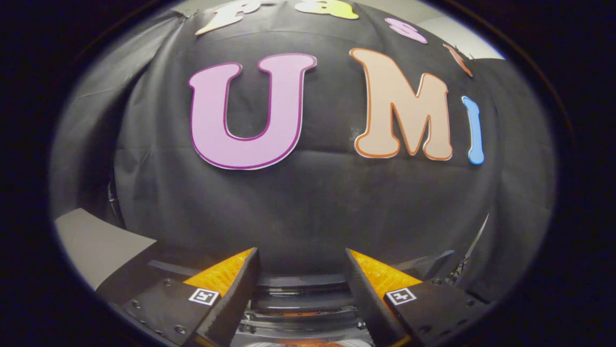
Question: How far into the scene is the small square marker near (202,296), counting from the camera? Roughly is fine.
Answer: 0.05m

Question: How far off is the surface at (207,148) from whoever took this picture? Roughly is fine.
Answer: 0.34m

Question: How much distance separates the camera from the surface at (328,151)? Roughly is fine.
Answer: 0.34m

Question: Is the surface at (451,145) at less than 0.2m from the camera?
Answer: nope

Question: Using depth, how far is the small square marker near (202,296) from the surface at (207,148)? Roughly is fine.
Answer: 0.36m

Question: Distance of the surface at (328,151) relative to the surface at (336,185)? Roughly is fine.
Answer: 0.08m

